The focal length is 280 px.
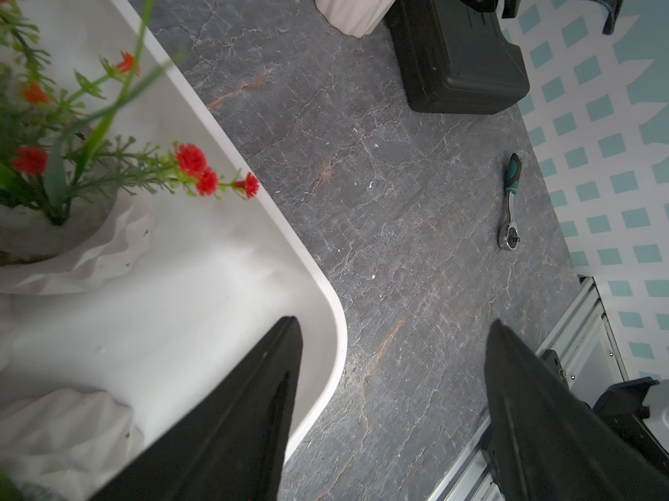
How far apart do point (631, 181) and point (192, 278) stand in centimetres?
61.8

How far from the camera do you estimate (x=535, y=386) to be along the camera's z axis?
65 millimetres

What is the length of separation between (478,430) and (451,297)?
0.501 ft

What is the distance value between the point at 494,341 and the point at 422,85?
0.299 meters

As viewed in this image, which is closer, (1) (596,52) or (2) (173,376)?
(2) (173,376)

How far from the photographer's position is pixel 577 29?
0.394 meters

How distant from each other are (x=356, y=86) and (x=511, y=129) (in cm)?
32.5

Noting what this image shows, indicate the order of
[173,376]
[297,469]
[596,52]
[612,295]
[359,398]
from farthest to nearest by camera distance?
[612,295] → [596,52] → [359,398] → [297,469] → [173,376]

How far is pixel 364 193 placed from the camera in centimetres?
28.8

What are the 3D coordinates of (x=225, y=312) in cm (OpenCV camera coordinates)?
(-7.9, 4.2, 20.8)

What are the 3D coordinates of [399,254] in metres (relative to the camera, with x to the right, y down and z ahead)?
(0.071, 0.003, 0.302)

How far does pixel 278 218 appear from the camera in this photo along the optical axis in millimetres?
157

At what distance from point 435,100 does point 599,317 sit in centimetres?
52.0

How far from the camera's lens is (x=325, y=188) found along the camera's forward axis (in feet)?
0.881

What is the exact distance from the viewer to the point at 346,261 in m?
0.274

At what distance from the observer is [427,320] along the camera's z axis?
0.311m

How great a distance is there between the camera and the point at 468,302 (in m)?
0.344

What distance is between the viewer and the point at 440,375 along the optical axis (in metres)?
0.315

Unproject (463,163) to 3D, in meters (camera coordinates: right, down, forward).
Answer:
(0.175, -0.111, 0.369)

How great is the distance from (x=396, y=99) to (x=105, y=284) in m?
0.319

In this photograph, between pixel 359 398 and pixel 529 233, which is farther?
pixel 529 233

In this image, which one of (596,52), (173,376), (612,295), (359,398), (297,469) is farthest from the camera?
(612,295)

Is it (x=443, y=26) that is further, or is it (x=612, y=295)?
(x=612, y=295)
